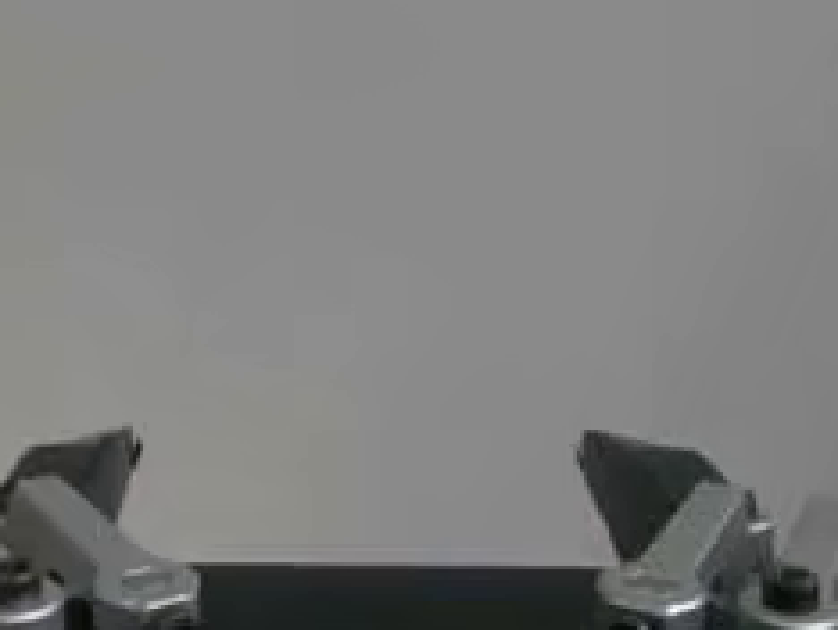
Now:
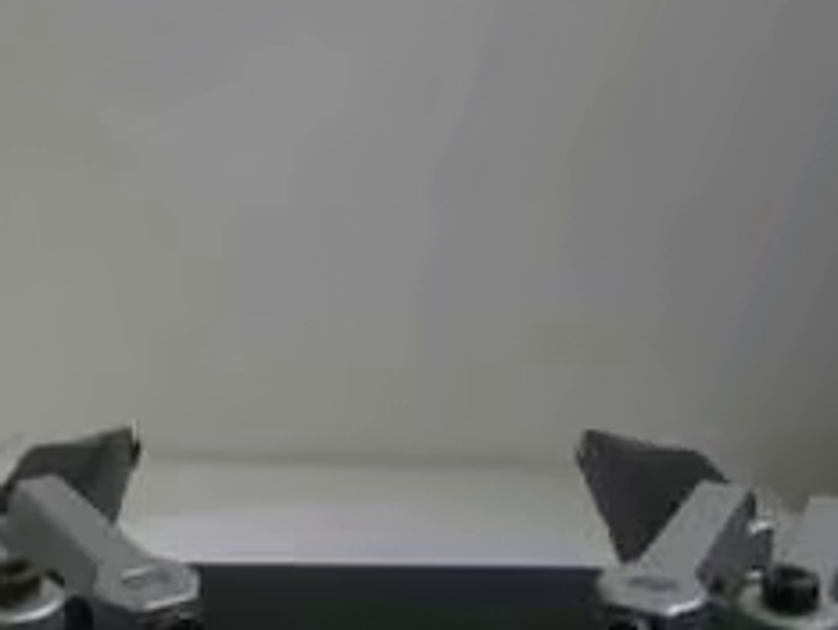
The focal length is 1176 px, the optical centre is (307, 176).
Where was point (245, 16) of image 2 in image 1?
[433, 171]
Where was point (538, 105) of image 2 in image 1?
out of view
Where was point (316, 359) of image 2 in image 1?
hidden
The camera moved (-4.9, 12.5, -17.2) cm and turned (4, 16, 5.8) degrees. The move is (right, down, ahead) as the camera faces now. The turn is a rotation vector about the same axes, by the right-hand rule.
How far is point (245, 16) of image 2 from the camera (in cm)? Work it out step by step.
In image 1: (433, 171)
Lens distortion: small
Corrected for the turn = (433, 171) rotated by (-4, -16, -5.8) degrees = (106, 258)
Shift in y = 258 - 16 = 242 px
Pixels from centre = 258 - 176 = 82 px
Depth = (focal length * move down - pixels from centre * move ahead) / shift = (1176 * 12.5 - 82 * (-17.2)) / 242 = (14700 - (-1410.4)) / 242 = 16110.4 / 242 = 66.6 cm
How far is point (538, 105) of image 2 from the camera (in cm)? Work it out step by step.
In image 1: out of view, so can't triangulate
Depth by eye ~ 67.5 cm
